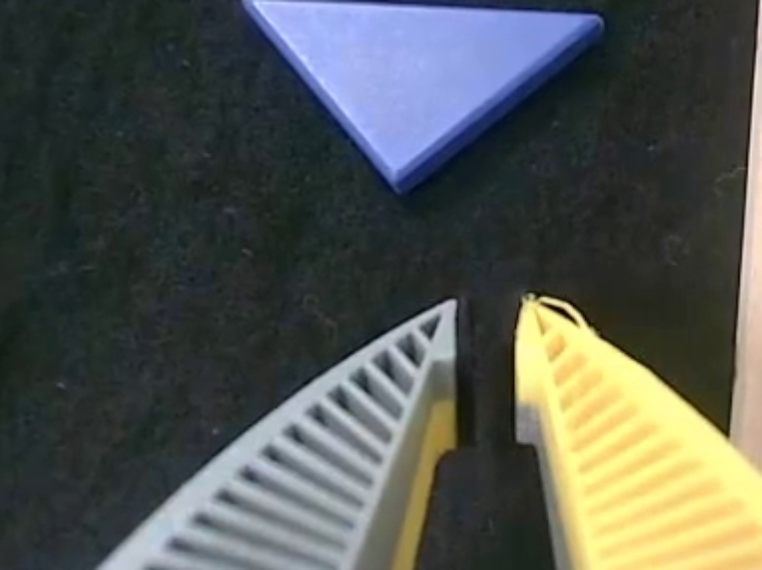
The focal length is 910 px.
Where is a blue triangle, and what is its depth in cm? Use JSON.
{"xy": [415, 80], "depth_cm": 15.6}
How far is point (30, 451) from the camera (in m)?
0.152
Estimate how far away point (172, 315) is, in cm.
15.7
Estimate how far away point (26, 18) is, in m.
0.176
